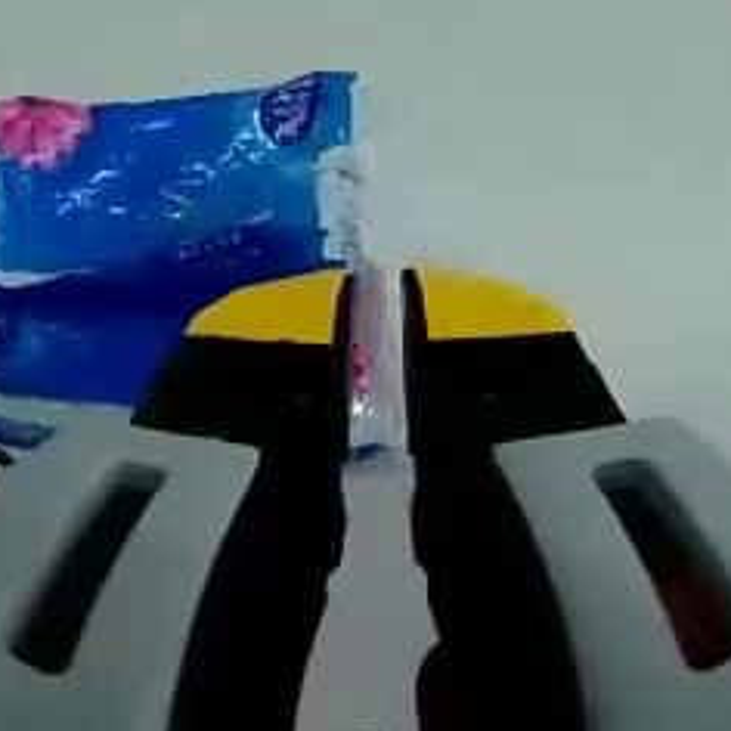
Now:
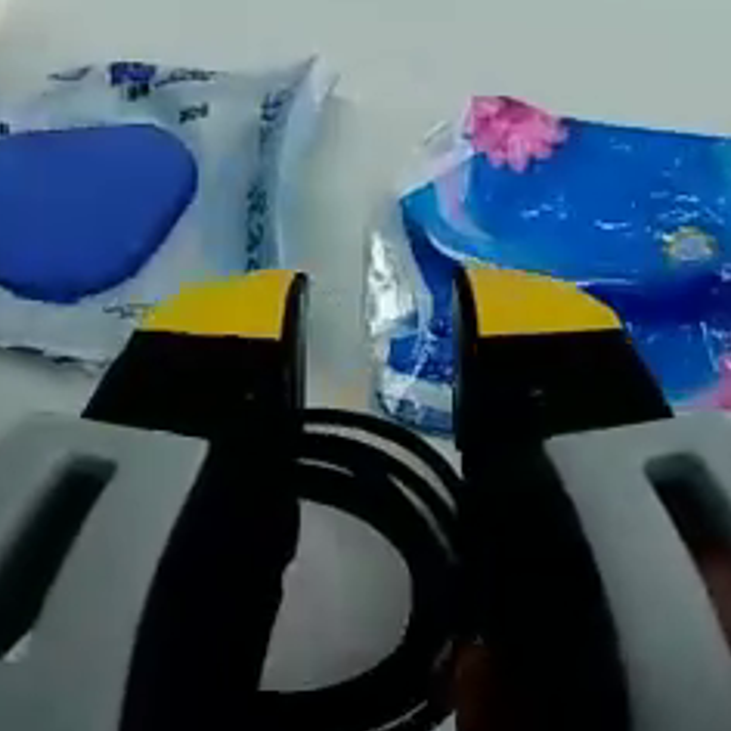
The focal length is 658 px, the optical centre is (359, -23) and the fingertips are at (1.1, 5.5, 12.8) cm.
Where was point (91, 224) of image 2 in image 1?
out of view
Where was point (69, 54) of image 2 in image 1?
out of view
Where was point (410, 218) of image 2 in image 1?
out of view
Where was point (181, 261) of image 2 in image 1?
out of view
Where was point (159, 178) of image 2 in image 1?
out of view
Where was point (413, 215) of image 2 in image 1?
out of view
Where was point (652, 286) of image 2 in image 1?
[112, 273]
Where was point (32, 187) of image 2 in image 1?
out of view
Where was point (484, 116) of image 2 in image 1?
[5, 121]
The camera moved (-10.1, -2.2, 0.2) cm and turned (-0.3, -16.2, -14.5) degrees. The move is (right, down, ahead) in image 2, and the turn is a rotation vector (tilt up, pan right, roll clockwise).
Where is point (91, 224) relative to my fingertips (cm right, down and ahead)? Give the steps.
In image 1: out of view, so can't triangulate
Estimated depth ≈ 20.7 cm
Right of the camera ≈ -9.5 cm
Down from the camera ≈ 8.8 cm
From the fingertips = (right, down, depth) − fingertips = (-9.5, 8.8, 20.7) − (1.1, 5.5, 12.8) = (-10.6, 3.3, 7.9) cm
Between the fingers? no
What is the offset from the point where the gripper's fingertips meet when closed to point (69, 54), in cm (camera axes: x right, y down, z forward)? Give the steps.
In image 1: out of view, so can't triangulate
Estimated depth ≈ 29.2 cm
Right of the camera ≈ -13.9 cm
Down from the camera ≈ 3.7 cm
From the fingertips = (right, down, depth) − fingertips = (-13.9, 3.7, 29.2) − (1.1, 5.5, 12.8) = (-15.0, -1.8, 16.4) cm
Between the fingers? no
